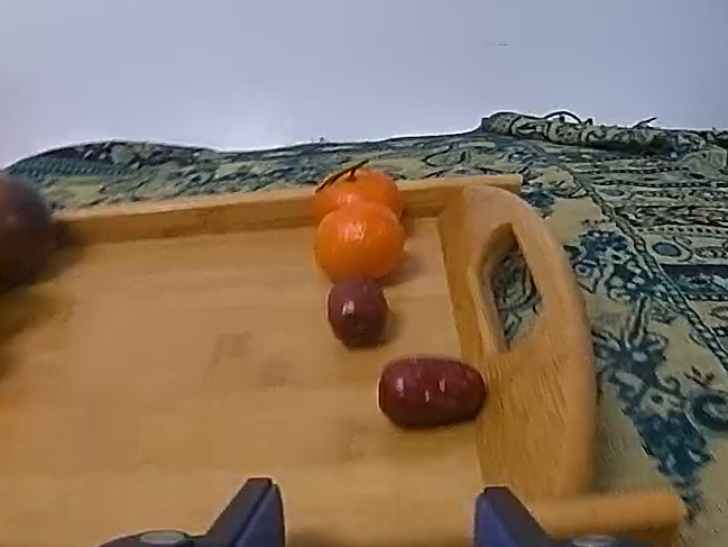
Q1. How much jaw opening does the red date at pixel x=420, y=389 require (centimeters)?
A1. 2.0 cm

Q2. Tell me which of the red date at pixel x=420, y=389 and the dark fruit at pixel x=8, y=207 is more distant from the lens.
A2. The dark fruit

